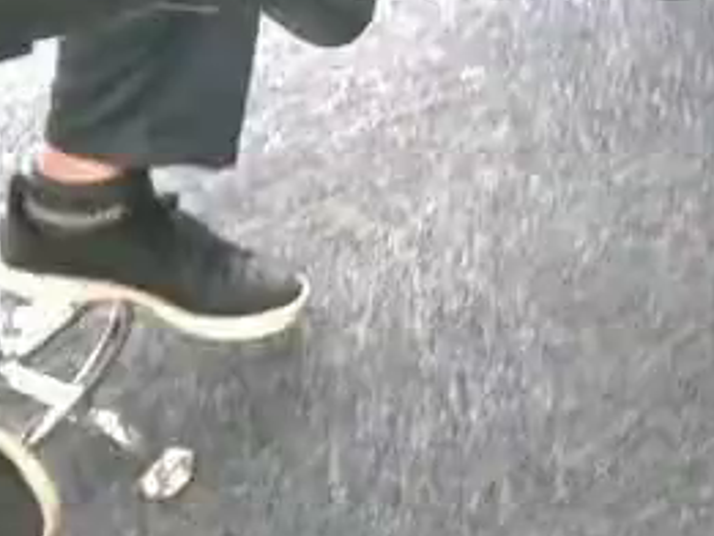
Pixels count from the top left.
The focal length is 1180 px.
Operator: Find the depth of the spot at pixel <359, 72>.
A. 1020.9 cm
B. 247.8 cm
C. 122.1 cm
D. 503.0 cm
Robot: C. 122.1 cm
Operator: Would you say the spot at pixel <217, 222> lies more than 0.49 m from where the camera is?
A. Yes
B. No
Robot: A. Yes
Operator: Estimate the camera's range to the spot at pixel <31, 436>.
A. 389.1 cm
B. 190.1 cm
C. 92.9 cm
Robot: C. 92.9 cm
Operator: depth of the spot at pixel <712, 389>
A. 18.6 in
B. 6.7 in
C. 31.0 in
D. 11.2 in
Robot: C. 31.0 in
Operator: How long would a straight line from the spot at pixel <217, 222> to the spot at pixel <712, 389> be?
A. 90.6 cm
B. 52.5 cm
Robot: B. 52.5 cm
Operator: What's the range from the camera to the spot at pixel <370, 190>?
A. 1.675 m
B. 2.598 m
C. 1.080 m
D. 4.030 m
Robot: C. 1.080 m
